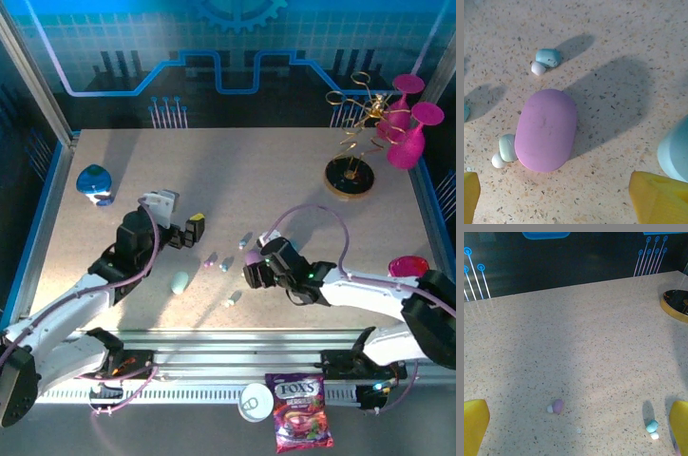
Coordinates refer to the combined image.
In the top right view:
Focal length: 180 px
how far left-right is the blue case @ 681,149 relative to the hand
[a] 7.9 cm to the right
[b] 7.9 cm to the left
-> [a]
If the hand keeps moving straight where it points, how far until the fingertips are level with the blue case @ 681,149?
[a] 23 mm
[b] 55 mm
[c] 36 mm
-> [a]
